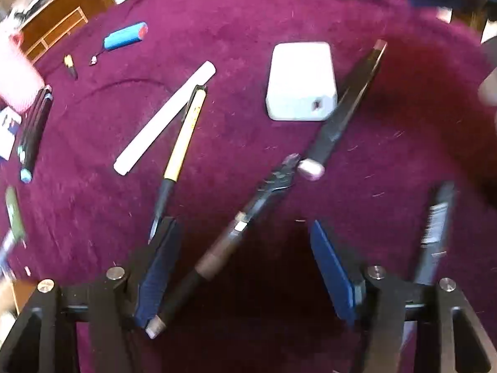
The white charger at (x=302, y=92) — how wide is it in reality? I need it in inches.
~1.8 inches.
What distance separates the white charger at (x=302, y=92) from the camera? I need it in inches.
~6.3 inches.
